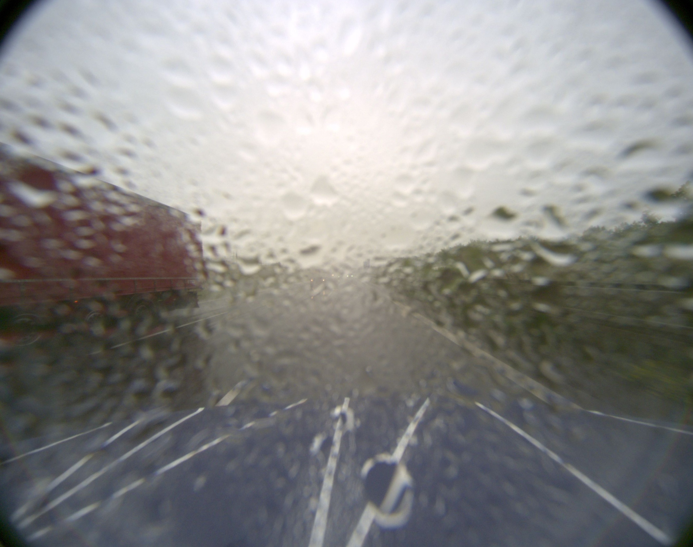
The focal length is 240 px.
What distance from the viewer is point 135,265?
6.92 meters

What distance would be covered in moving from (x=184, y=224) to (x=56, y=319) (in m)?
4.93

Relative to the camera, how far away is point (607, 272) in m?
27.6

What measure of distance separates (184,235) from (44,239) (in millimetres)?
4267

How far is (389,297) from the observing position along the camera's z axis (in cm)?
1585

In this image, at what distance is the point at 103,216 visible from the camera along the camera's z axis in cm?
610

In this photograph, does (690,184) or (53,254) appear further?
(690,184)

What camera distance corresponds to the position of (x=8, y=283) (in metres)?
4.34

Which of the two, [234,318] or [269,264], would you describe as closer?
[234,318]

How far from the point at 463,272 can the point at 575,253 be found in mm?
44931

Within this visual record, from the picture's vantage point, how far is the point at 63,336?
5148 mm

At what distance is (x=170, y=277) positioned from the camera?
326 inches

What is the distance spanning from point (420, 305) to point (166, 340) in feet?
33.4

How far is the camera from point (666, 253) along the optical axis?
29569mm

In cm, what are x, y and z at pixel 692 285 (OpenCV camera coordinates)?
(2760, 74, 1951)

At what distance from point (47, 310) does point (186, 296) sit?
5.02m

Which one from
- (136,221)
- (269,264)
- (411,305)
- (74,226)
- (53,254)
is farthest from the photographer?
(269,264)

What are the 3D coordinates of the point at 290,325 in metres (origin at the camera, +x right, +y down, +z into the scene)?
(-1.84, 1.59, 7.78)

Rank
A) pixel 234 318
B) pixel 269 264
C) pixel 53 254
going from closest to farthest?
pixel 53 254 → pixel 234 318 → pixel 269 264

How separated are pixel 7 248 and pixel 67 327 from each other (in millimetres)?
1833

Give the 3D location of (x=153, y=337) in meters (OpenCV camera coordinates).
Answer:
(-5.26, 1.65, 6.57)

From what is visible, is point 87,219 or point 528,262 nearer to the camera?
point 87,219

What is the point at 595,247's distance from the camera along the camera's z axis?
4164 centimetres
